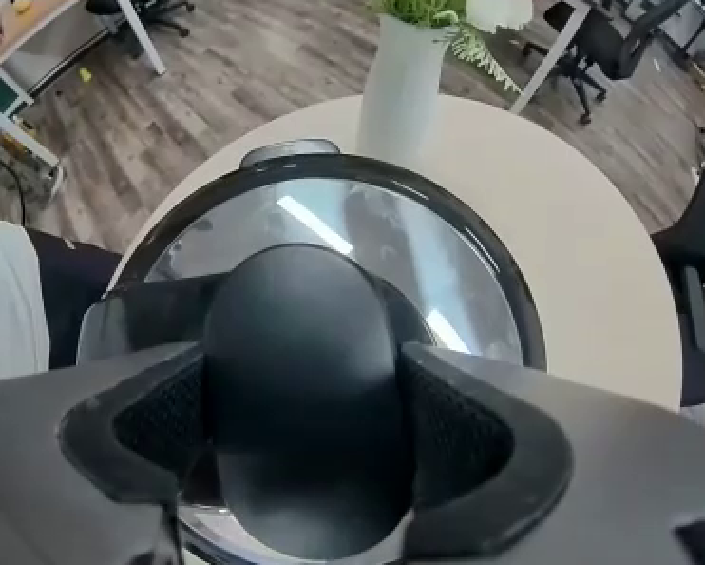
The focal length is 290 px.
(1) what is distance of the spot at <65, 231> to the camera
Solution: 1032 mm.
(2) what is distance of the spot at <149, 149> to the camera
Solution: 1141 mm.
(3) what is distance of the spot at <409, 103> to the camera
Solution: 264 mm.
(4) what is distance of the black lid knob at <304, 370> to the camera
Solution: 101 mm.
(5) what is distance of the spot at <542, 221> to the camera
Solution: 418 mm.
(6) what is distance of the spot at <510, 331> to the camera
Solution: 156 mm.
